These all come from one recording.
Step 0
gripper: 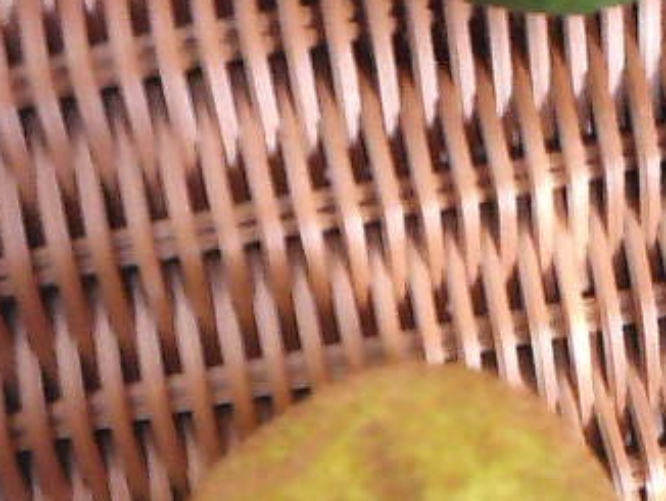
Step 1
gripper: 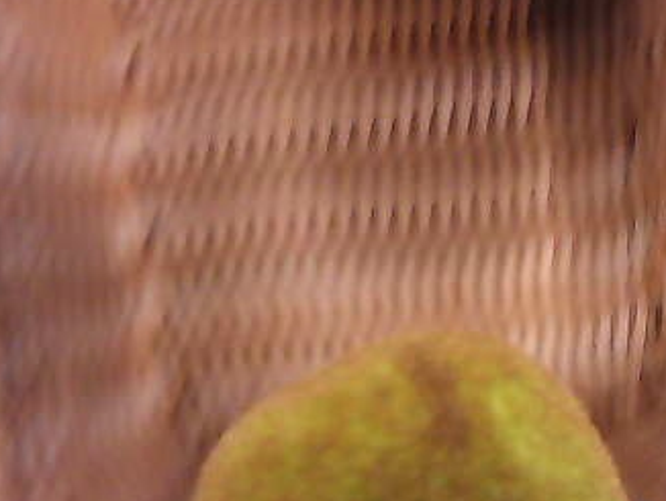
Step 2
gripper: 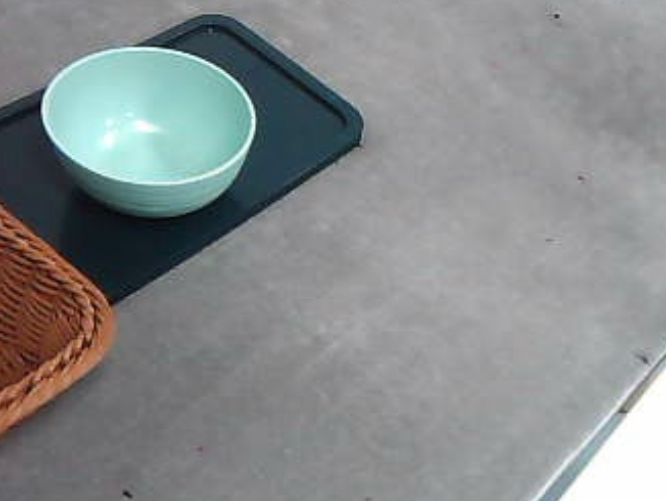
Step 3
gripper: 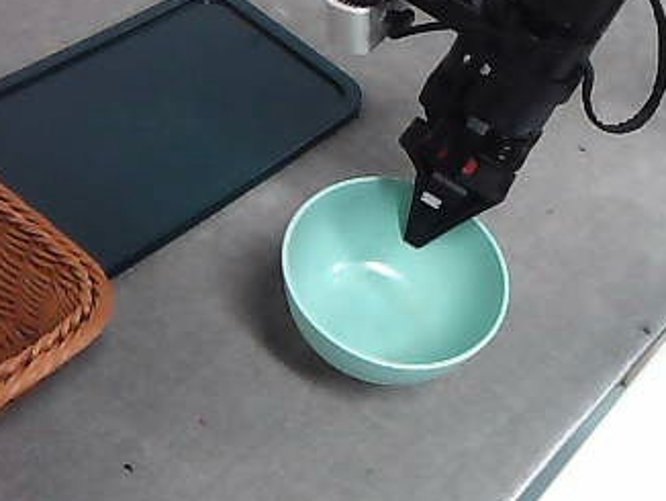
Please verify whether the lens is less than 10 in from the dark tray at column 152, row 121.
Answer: No
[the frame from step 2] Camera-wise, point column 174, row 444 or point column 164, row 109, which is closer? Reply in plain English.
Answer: That would be point column 174, row 444.
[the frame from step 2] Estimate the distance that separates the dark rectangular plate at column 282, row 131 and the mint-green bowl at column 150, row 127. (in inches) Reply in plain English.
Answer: Around 3.5 in, point to point.
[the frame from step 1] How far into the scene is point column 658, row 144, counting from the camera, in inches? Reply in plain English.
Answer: Somewhere near 9.2 in.
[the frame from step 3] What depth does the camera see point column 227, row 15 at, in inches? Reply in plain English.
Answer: 27.9 in, roughly.
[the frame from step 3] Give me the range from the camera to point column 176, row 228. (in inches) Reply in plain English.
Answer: Its depth is about 22.5 in.
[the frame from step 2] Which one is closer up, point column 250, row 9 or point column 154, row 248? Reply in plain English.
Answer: The closer one is point column 154, row 248.
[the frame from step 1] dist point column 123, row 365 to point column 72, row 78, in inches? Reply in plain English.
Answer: The distance is about 2.9 in.
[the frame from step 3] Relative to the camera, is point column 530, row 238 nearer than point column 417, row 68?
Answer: Yes
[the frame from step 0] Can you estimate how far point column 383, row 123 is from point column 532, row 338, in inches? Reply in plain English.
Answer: The distance is about 1.4 in.
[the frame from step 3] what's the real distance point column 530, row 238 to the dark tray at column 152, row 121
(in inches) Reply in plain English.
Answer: Estimated: 10.2 in.
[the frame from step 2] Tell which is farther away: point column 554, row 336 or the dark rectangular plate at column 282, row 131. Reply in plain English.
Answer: I think the dark rectangular plate at column 282, row 131.
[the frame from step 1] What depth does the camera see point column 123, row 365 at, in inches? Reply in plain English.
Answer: It's 9.5 in away.
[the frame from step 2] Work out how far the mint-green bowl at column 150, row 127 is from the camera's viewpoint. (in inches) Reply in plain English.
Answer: Looks like 24.9 in.
